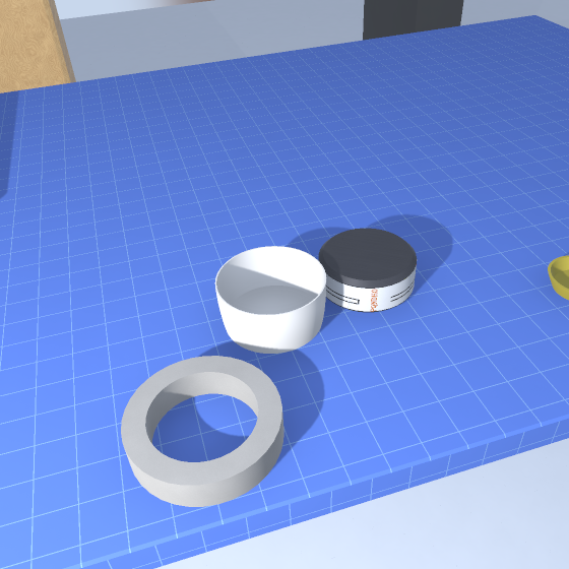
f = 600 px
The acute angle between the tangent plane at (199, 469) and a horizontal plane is 0°.
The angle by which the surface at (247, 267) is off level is 87°.
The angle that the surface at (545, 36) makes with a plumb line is 90°.
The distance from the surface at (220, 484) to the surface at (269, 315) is 13.1 cm.
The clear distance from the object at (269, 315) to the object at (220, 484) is 2.9 cm.
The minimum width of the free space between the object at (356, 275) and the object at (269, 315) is 0.6 cm.
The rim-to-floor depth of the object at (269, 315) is 4.1 cm.
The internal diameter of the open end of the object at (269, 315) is 8.7 cm.
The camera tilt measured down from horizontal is 39°.
